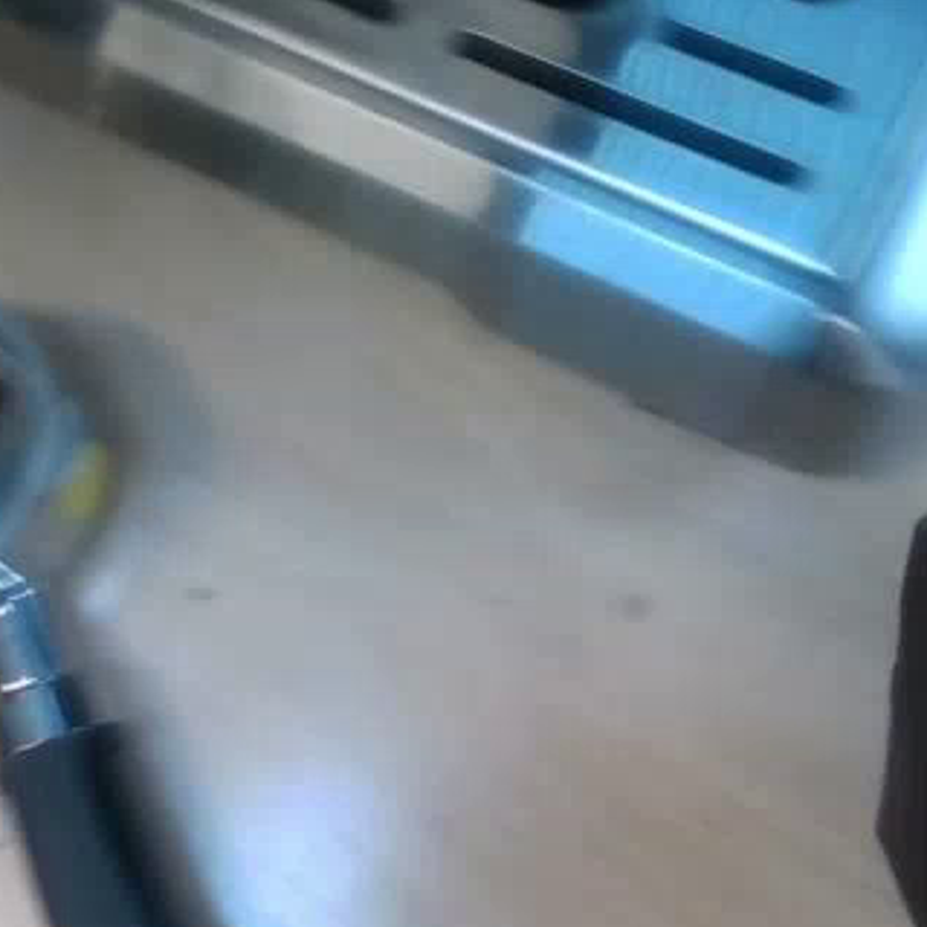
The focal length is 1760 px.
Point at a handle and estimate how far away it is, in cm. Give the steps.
Location: (102, 919)
Endpoints: (37, 883), (130, 859)
Span in the image = sqrt((130 - 37)**2 + (883 - 859)**2) = 96 px
Real span ~ 1.7 cm
Distance = focal length * real span / span in the image = 1760 * 1.7 / 96 = 31.2 cm
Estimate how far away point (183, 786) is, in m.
0.352
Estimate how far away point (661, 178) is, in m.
0.309
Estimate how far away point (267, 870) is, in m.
0.346
